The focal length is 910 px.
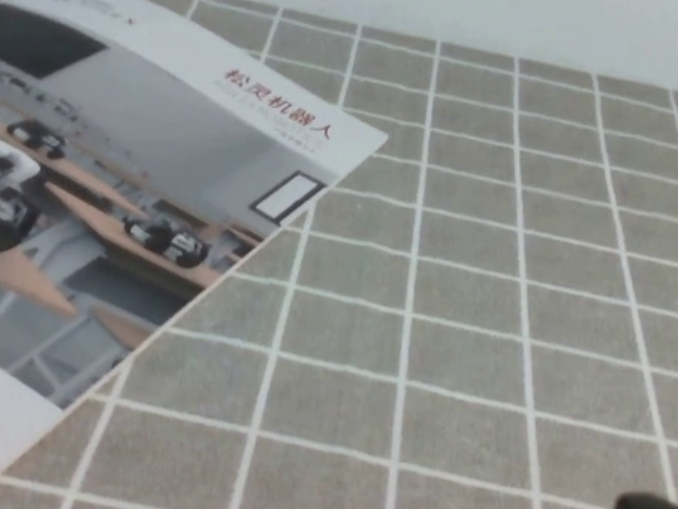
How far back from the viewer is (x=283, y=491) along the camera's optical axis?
0.945 ft

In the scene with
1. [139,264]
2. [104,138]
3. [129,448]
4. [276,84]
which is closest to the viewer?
[129,448]

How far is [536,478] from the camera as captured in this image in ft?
1.03

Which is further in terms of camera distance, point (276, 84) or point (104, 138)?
point (276, 84)

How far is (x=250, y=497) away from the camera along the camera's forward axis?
0.28 metres

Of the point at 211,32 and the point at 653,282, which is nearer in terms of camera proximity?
the point at 653,282

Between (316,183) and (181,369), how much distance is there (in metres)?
0.14

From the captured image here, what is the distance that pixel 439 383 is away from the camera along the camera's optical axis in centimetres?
34.2

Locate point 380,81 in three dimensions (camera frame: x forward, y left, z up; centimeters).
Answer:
(52.3, -2.4, 9.7)

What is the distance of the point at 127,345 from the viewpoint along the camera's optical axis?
32.2 centimetres

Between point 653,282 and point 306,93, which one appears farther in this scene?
point 306,93

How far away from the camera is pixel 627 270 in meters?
0.43

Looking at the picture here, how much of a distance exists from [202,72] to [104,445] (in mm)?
250

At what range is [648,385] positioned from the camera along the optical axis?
1.203 ft

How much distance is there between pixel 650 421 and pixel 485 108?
229mm

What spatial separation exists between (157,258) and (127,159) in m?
0.07

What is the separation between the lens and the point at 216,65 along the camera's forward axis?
49.4cm

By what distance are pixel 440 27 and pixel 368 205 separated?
200mm

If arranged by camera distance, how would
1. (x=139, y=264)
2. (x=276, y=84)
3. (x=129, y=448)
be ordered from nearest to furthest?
(x=129, y=448) → (x=139, y=264) → (x=276, y=84)

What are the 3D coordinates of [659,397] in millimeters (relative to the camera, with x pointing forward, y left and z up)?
(362, -127, -57)

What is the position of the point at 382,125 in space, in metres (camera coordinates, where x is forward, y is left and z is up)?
(0.486, -0.023, 0.068)

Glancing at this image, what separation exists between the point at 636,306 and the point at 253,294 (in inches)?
6.77

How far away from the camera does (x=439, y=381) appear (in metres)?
0.34
